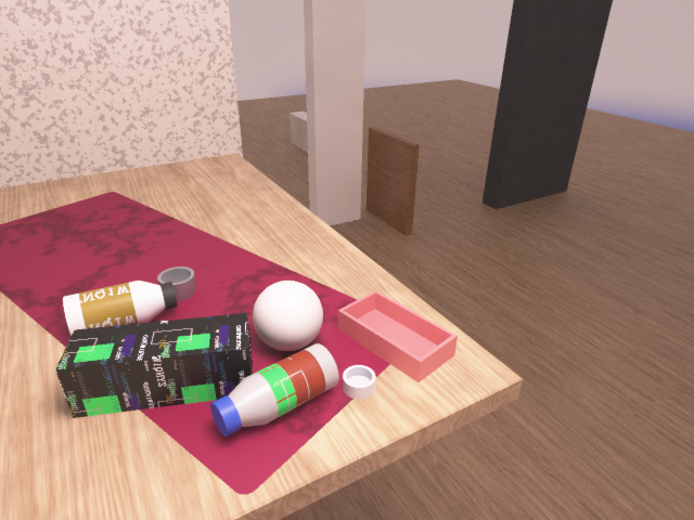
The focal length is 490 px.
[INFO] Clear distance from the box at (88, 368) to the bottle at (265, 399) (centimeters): 0.5
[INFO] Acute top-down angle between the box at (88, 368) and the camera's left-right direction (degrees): 11
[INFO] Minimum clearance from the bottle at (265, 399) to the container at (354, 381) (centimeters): 0.6
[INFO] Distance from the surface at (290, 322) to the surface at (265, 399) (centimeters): 8.8
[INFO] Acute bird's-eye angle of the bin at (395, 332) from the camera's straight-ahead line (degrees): 44
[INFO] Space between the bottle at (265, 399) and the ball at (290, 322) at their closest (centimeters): 1.5
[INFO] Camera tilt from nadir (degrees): 61
